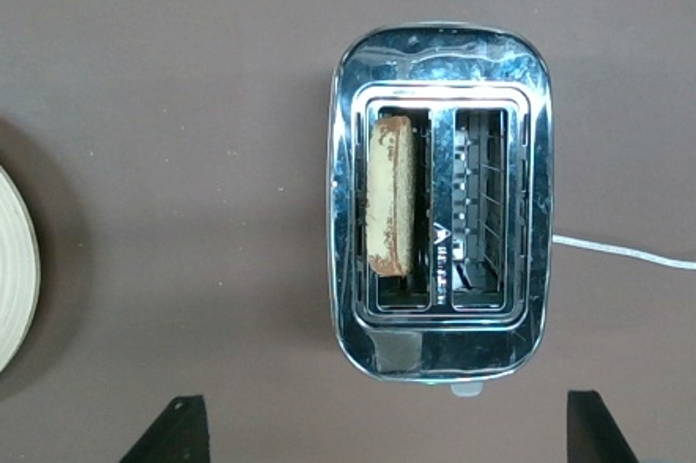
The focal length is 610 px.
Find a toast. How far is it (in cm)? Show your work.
Location: (391, 197)
Opposite edges: (390, 117), (390, 276)
Span in pixels = 276 - 117 = 159 px
Real span ~ 10.5 cm
Distance = focal length * real span / span in pixels = 610 * 10.5 / 159 = 40.3 cm
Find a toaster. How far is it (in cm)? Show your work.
Location: (443, 100)
Opposite edges: (440, 24), (440, 383)
Span in pixels = 383 - 24 = 359 px
Real span ~ 24.5 cm
Distance = focal length * real span / span in pixels = 610 * 24.5 / 359 = 41.6 cm
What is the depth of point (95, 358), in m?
0.589
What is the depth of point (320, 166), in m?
0.585
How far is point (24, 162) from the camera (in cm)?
57.3
